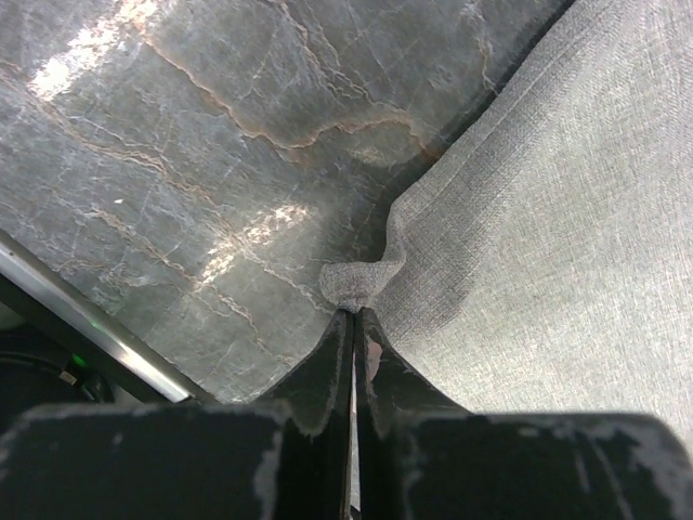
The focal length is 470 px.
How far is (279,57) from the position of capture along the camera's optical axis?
155 millimetres

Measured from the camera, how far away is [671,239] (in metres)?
0.21

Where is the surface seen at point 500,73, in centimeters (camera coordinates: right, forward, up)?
(5.6, 16.7, 6.7)

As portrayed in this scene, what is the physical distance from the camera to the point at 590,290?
0.22 metres

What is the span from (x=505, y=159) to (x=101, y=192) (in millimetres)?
151

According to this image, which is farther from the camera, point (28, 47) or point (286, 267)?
point (286, 267)

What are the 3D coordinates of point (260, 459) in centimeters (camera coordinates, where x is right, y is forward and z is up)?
(-0.6, 3.2, -1.4)

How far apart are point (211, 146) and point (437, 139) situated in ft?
0.27

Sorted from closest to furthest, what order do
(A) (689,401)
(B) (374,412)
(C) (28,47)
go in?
(B) (374,412), (C) (28,47), (A) (689,401)

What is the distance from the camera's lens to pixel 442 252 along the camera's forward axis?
0.647ft

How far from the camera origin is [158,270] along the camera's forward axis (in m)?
0.19

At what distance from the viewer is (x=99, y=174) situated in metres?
0.17

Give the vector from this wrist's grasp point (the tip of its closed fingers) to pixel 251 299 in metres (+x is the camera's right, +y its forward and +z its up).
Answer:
(-0.043, 0.052, 0.002)

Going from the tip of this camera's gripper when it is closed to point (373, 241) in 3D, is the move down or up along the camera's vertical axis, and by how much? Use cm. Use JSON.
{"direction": "up", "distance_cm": 2.7}

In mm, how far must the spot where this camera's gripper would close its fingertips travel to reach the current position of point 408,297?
63

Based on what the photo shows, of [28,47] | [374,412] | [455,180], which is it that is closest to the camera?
[374,412]

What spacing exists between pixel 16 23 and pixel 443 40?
5.22 inches

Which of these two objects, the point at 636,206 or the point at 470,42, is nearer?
the point at 470,42

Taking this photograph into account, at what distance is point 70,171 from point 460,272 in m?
0.16

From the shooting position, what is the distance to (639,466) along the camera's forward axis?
3.0 centimetres

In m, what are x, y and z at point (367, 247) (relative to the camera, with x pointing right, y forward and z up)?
(0.009, 0.196, 0.005)

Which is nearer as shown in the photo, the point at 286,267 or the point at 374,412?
the point at 374,412

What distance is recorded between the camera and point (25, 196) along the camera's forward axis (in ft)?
0.55

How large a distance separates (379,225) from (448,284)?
0.141 feet

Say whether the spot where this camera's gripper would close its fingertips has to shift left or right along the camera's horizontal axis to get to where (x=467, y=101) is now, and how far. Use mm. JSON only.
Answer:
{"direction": "right", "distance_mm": 42}

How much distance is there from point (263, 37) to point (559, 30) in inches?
4.00

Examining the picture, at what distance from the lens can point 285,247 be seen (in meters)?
0.19
